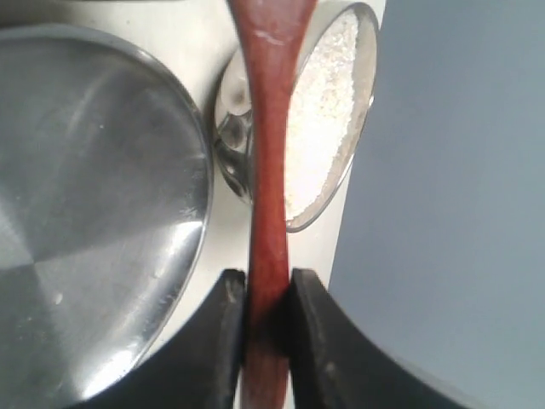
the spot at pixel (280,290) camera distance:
10.3 centimeters
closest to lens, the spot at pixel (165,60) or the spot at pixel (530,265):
the spot at pixel (165,60)
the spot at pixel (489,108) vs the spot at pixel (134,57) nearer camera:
the spot at pixel (134,57)
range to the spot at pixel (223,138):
21.9 centimeters
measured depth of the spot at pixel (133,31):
18.4 centimeters
